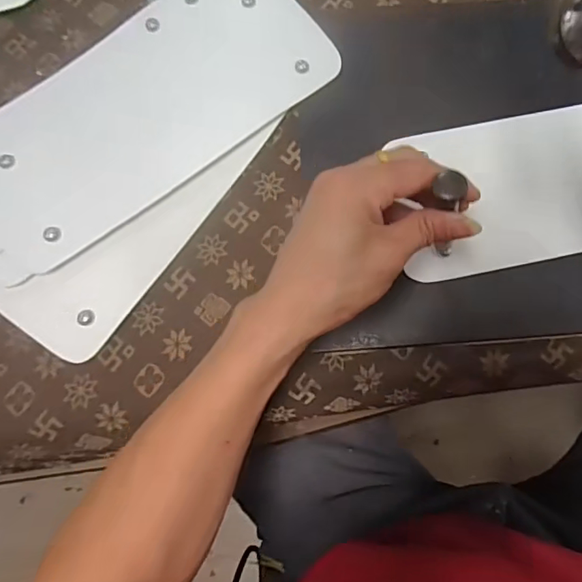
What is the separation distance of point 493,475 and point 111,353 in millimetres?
911

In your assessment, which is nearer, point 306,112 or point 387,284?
point 387,284

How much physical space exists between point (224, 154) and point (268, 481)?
0.293 meters

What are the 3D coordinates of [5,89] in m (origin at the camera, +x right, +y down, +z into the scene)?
(-0.237, -0.174, 0.467)

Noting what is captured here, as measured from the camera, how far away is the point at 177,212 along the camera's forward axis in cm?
42.0

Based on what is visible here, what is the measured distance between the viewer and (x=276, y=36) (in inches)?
16.61

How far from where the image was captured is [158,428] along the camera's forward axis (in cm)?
31.5

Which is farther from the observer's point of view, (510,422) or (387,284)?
(510,422)

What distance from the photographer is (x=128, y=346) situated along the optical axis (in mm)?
413

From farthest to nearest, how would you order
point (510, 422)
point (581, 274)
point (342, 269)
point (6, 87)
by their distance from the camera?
point (510, 422)
point (6, 87)
point (581, 274)
point (342, 269)

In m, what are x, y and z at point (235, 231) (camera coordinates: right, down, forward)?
(-0.041, -0.049, 0.416)

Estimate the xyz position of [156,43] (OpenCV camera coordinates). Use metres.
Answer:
(-0.109, -0.210, 0.438)

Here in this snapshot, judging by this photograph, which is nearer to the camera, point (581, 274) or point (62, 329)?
point (581, 274)

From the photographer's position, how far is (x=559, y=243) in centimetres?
35.7

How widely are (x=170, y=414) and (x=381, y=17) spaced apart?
0.365 metres

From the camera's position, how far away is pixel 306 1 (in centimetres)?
44.0

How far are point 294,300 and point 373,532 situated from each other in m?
0.260

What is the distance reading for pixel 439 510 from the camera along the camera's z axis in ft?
1.479

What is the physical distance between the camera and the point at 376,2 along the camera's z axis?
0.432m

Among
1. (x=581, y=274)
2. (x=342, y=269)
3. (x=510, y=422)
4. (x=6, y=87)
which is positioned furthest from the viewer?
(x=510, y=422)

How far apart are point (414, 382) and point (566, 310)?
125mm

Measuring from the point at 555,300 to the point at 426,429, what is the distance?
2.507ft

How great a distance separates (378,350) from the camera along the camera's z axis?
0.378 metres
